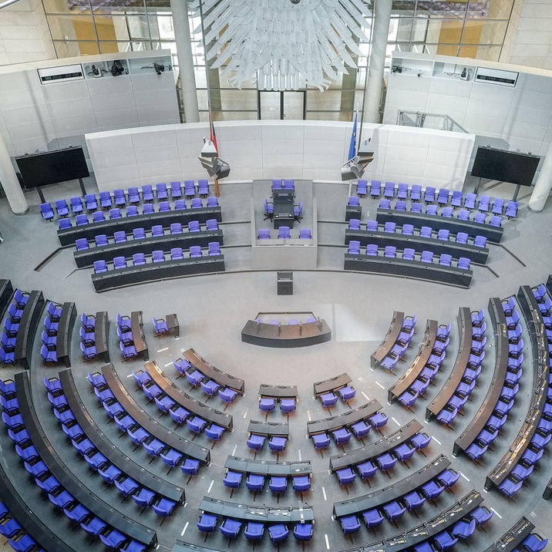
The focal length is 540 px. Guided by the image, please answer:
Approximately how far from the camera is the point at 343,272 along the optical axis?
18652mm

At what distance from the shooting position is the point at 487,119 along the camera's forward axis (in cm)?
2200

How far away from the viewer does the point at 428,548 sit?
11101mm

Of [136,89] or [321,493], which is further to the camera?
[136,89]

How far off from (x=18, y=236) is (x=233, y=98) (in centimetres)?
1157

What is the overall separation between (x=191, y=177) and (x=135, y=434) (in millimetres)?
11575

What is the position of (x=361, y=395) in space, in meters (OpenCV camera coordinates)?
(2.37, 3.27, 14.75)

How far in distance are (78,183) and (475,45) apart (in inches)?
720

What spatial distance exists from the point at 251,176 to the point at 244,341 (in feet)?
27.6

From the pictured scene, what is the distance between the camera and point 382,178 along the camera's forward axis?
22066 millimetres

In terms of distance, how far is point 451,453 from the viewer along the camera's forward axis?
1332 centimetres

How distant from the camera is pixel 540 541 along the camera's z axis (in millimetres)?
10838

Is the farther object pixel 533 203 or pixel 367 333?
pixel 533 203

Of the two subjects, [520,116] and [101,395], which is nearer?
[101,395]

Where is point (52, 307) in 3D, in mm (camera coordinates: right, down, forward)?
(-6857, 978, 16571)

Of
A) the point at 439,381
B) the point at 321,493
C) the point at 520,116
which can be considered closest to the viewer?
the point at 321,493

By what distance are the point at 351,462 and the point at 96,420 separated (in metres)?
6.58

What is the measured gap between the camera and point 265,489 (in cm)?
1264

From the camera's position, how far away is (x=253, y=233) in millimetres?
18725

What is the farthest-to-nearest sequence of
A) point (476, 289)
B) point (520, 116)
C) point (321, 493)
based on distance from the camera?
1. point (520, 116)
2. point (476, 289)
3. point (321, 493)

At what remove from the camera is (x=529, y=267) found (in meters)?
18.4

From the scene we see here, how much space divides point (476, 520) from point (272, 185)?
1365 centimetres

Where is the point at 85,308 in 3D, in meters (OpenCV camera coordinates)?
(-6.04, 1.04, 17.20)
